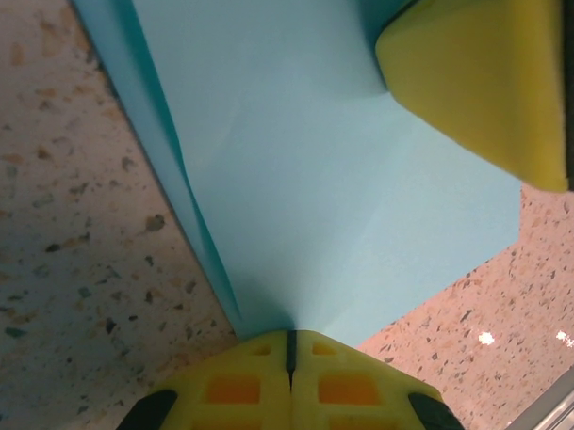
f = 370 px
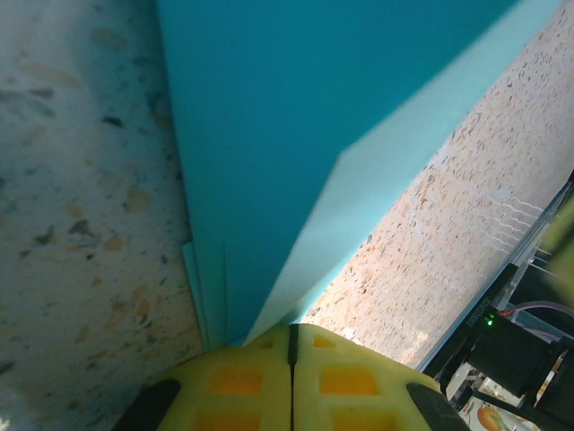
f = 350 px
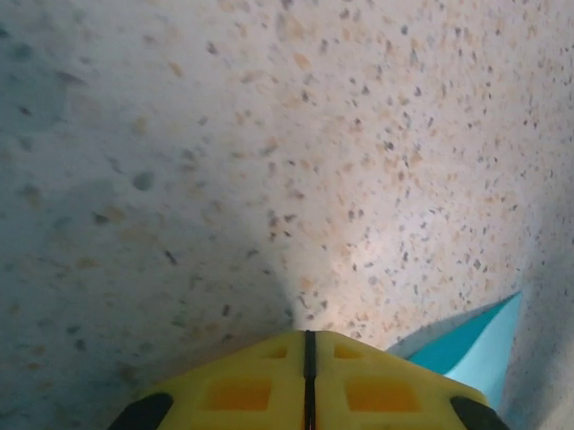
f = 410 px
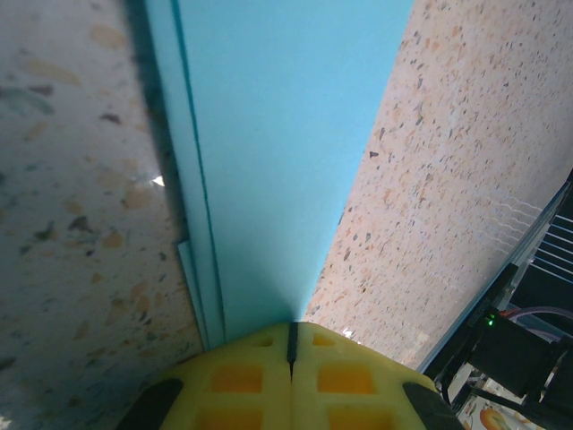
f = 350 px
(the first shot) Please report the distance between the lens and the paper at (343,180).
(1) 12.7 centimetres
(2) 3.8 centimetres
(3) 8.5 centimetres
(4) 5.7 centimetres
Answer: (3)
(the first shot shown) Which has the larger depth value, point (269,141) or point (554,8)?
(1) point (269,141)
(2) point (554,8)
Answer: (1)
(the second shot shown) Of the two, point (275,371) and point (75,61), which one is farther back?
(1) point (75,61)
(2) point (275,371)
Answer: (2)
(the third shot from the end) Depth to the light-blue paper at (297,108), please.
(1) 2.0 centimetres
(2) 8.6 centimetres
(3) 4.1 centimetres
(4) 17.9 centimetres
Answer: (3)
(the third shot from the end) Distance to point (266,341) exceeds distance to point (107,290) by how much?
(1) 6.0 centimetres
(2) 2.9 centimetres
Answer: (2)
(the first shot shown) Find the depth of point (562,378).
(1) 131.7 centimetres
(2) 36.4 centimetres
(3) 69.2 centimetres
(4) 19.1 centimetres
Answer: (4)
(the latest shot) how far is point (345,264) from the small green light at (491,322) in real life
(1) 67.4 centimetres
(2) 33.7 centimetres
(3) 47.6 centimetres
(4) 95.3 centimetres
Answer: (2)
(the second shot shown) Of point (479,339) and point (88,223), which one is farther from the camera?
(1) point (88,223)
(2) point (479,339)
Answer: (2)
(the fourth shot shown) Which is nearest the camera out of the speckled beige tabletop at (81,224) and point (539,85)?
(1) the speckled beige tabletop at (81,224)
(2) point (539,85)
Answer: (1)
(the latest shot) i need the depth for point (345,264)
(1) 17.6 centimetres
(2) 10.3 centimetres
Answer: (2)
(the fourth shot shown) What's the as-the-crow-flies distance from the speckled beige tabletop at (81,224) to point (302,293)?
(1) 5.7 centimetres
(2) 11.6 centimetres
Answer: (1)
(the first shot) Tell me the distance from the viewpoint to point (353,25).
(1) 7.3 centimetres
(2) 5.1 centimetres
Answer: (1)
